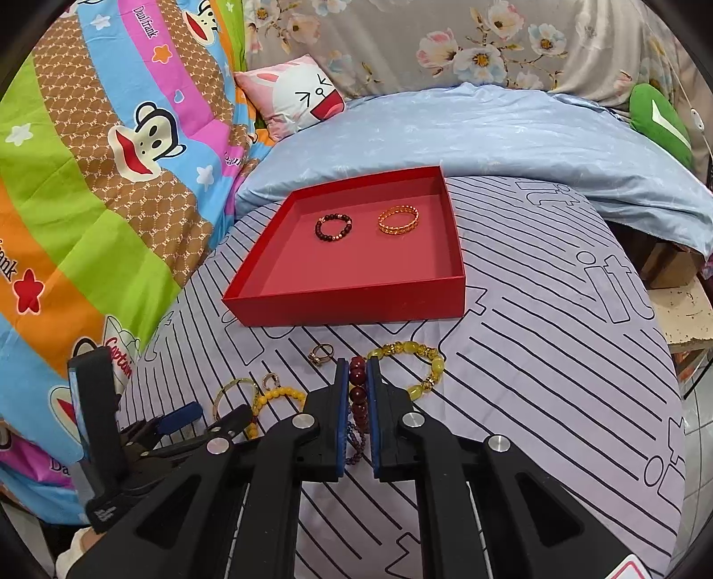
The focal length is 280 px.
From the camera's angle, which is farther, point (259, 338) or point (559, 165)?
point (559, 165)

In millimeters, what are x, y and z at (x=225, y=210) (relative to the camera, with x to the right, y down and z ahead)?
(-304, -205, 557)

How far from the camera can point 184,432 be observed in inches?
8.96

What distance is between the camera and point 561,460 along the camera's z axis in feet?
0.42

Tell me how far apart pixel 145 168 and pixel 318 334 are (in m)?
0.51

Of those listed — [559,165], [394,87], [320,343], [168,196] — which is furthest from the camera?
[394,87]

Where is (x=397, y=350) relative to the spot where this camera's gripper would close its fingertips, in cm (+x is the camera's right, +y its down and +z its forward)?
(3.3, 0.7, 10.3)

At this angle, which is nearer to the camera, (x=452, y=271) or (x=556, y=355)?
(x=556, y=355)

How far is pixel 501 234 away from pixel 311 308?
9.28 inches

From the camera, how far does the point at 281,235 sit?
0.39m

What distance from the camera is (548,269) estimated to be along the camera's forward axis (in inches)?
9.40

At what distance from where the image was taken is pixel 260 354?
0.895 feet

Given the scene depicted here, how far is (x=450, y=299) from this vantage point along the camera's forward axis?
217 millimetres

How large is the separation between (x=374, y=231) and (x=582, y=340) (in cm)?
28.0

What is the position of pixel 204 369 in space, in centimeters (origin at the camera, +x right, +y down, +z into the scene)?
(-17.8, 8.1, 27.9)

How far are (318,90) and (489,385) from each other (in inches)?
42.51

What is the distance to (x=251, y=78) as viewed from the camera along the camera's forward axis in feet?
2.29

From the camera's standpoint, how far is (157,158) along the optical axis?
0.41 meters

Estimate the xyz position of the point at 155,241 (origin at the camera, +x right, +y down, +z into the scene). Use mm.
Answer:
(-368, -107, 394)

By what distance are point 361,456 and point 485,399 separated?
10.2 cm

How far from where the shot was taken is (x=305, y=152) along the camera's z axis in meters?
0.61

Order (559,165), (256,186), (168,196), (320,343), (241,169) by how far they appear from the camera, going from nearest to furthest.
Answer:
(320,343)
(559,165)
(168,196)
(256,186)
(241,169)

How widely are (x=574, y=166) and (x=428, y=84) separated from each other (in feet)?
2.81

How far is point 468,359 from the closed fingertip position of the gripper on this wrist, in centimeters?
11.9

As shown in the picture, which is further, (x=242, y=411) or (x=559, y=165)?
(x=559, y=165)

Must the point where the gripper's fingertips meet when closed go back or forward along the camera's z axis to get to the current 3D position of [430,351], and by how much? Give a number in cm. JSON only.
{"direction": "forward", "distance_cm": 9.1}

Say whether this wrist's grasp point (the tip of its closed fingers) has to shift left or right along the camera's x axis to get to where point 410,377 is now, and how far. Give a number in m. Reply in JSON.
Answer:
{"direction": "right", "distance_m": 0.041}
